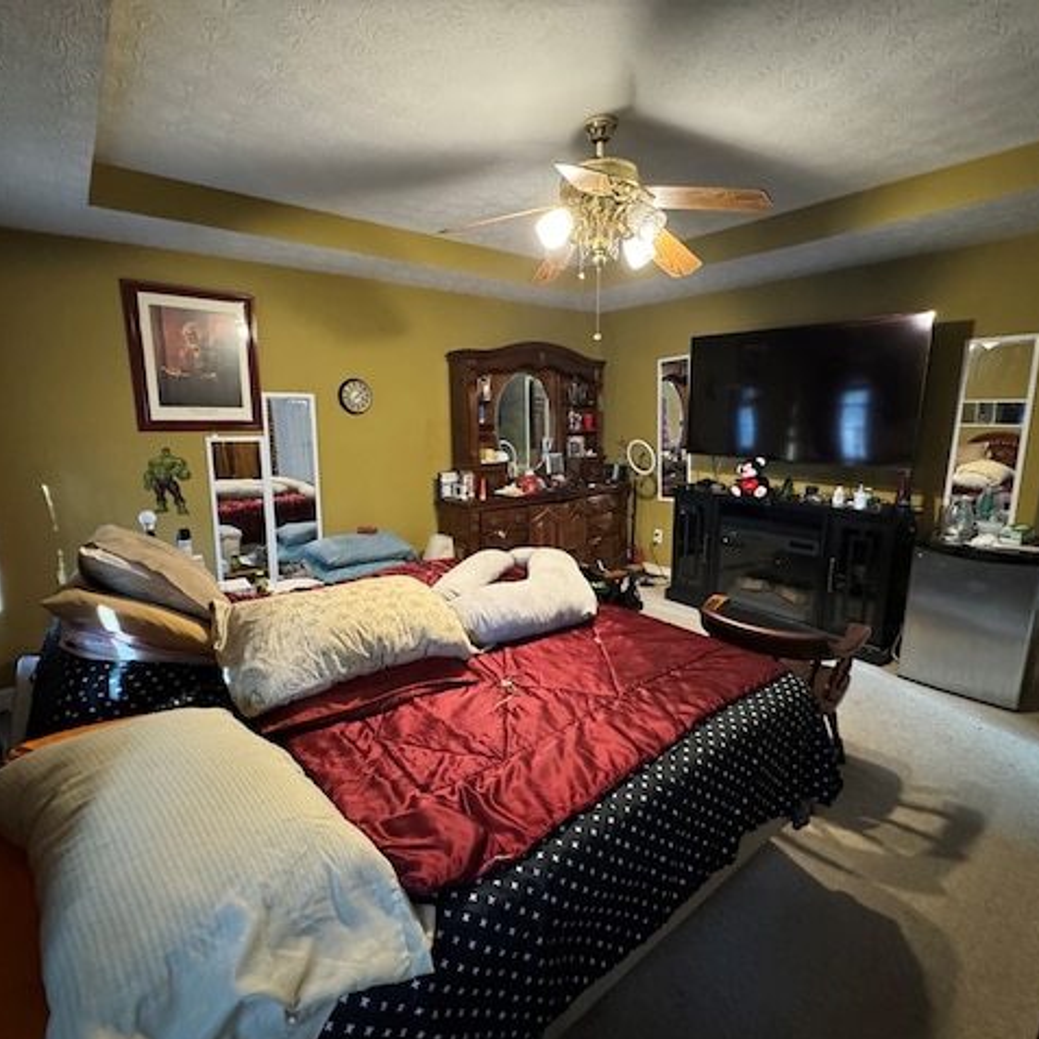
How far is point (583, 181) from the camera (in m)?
1.99
